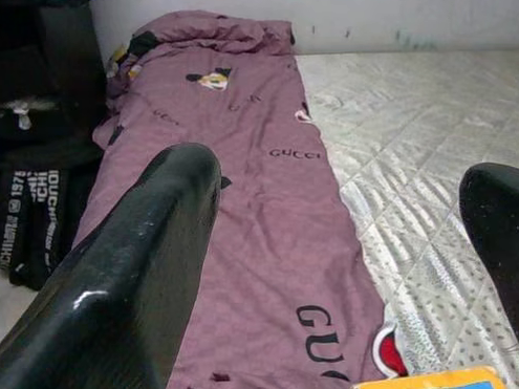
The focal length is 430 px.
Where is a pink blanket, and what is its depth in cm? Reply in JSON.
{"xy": [285, 322], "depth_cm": 50.0}
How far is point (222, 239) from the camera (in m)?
0.632
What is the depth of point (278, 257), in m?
0.597
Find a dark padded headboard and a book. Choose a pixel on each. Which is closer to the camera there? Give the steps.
Dark padded headboard: at (143, 273), depth ~ 6.1 cm
Book: at (472, 385), depth ~ 45.1 cm
Comparison: 6.1 < 45.1
Answer: dark padded headboard
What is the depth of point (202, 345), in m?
0.475
